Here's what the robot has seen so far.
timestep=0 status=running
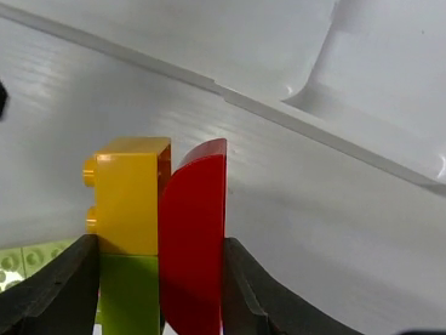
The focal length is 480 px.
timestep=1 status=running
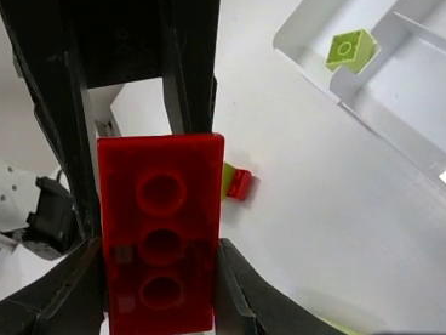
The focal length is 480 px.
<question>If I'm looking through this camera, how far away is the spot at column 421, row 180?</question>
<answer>14.4 inches</answer>
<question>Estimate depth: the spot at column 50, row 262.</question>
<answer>30.1 inches</answer>
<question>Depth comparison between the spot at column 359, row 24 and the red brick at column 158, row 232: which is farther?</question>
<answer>the spot at column 359, row 24</answer>
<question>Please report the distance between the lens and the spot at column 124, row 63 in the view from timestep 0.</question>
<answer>11.5 inches</answer>
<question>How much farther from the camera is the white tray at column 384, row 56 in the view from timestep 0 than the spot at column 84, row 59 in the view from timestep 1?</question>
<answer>3.6 inches</answer>
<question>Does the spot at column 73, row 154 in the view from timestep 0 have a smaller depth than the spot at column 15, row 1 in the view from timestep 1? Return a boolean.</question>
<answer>false</answer>
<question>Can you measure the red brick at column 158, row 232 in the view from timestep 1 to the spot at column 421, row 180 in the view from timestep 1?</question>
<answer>11.5 inches</answer>
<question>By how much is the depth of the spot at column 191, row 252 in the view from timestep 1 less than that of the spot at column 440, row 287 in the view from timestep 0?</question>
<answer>5.5 inches</answer>
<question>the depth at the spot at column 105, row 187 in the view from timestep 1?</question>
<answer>4.5 inches</answer>
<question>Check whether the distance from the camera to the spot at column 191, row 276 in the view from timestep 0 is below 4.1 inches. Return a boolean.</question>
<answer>false</answer>
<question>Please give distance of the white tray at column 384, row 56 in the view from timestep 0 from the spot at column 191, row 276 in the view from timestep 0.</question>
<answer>7.5 inches</answer>
